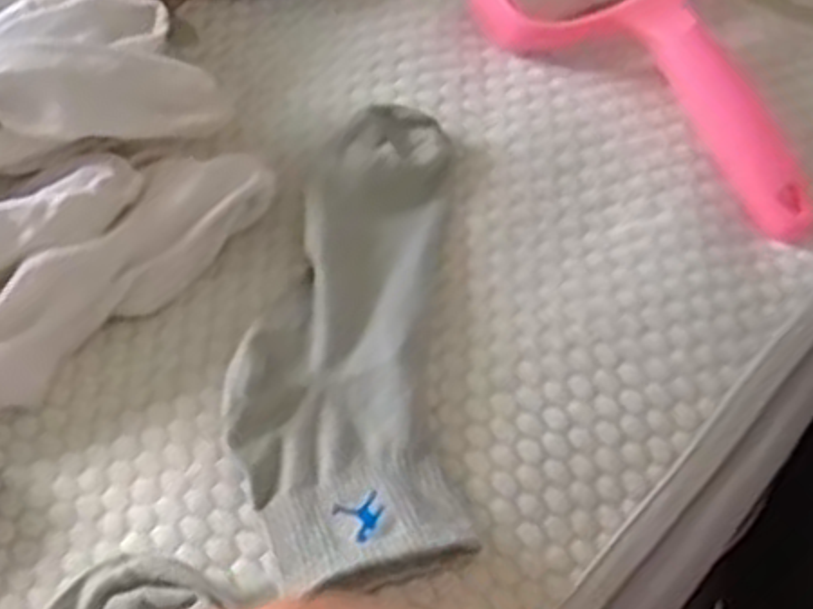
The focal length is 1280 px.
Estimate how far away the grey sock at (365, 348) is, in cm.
51.3
